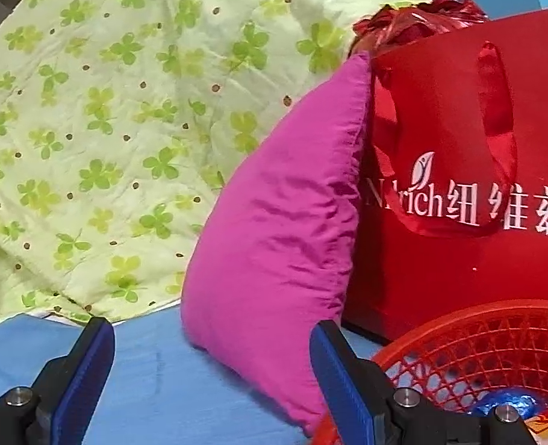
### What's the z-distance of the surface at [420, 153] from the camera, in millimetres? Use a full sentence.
From the lens, the surface at [420, 153] is about 344 mm away.

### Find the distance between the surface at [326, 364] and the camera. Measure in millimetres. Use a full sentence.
The camera is separated from the surface at [326, 364] by 111 mm.

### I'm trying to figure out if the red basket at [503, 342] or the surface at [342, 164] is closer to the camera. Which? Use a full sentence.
Looking at the red basket at [503, 342] and the surface at [342, 164], the camera sits closer to the red basket at [503, 342].

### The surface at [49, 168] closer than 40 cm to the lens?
Nope

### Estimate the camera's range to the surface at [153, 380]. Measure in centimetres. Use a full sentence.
The surface at [153, 380] is at a depth of 47.5 cm.

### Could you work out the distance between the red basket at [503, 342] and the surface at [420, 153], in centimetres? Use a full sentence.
distance from the red basket at [503, 342] to the surface at [420, 153] is roughly 19.4 cm

